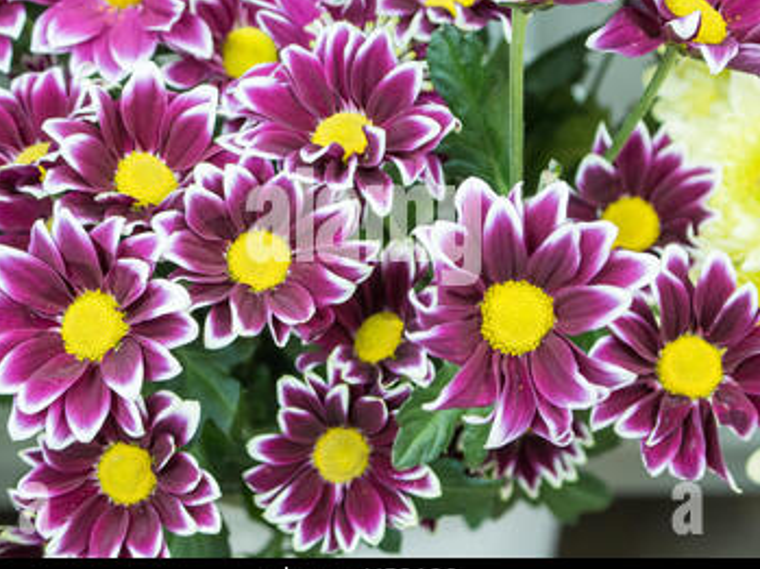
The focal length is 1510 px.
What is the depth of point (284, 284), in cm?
36.8
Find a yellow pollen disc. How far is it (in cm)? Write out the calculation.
Location: (517, 317)
Opposite edges: (495, 349), (534, 286)
Size in pixels = √((534 - 495)² + (349 - 286)²) = 74 px
Physical size ≈ 1.7 cm
Distance from the camera = focal length × physical size / size in pixels = 1510 × 1.7 / 74 = 34.7 cm
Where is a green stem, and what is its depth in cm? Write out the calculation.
Location: (517, 94)
Opposite edges: (512, 186), (519, 9)
Size in pixels = √((519 - 512)² + (186 - 9)²) = 177 px
Physical size ≈ 4.2 cm
Distance from the camera = focal length × physical size / size in pixels = 1510 × 4.2 / 177 = 35.8 cm
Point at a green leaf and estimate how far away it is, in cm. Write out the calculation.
Location: (425, 426)
Opposite edges: (403, 469), (449, 365)
Size in pixels = √((449 - 403)² + (469 - 365)²) = 114 px
Physical size ≈ 2.8 cm
Distance from the camera = focal length × physical size / size in pixels = 1510 × 2.8 / 114 = 37.1 cm
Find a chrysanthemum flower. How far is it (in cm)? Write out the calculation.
Location: (523, 308)
Opposite edges: (519, 188), (525, 432)
Size in pixels = √((525 - 519)² + (432 - 188)²) = 244 px
Physical size ≈ 5.7 cm
Distance from the camera = focal length × physical size / size in pixels = 1510 × 5.7 / 244 = 35.3 cm
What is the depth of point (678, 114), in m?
0.440
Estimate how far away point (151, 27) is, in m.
0.405
